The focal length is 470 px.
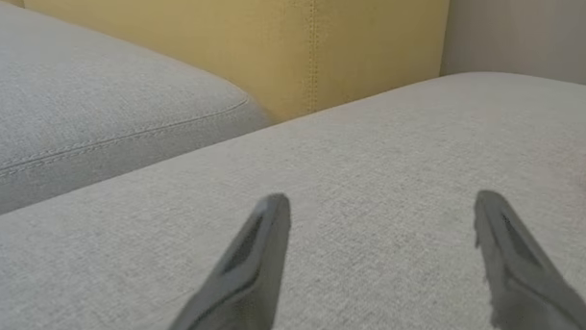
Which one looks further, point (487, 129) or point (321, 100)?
point (321, 100)

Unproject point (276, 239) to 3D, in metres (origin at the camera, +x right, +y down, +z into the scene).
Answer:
(-0.003, 0.015, 0.094)

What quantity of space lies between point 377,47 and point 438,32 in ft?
0.492

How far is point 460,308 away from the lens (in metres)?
0.164

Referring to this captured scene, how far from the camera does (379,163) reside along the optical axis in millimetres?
282

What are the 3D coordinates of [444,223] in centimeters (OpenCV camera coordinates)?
(7.2, 2.8, 21.5)

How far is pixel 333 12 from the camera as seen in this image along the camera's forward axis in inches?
22.08

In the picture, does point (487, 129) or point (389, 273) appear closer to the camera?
point (389, 273)

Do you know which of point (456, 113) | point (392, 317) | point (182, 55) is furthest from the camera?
point (182, 55)

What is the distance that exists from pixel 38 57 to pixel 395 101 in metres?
0.412

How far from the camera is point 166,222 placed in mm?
233

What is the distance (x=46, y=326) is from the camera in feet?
0.564

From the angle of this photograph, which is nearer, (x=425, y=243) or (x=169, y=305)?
(x=169, y=305)

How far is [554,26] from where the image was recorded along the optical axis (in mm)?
617

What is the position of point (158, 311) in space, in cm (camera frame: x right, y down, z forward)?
(-4.6, 5.1, 17.4)

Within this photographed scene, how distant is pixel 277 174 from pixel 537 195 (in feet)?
0.483

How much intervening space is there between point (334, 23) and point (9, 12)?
0.640 meters

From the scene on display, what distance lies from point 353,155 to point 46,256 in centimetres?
16.8

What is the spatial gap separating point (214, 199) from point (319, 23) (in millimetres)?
369

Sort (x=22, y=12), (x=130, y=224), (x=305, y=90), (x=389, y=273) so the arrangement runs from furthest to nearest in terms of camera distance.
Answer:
(x=22, y=12), (x=305, y=90), (x=130, y=224), (x=389, y=273)

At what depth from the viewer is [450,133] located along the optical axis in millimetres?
330

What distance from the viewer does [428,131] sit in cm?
33.5

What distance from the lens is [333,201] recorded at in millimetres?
239
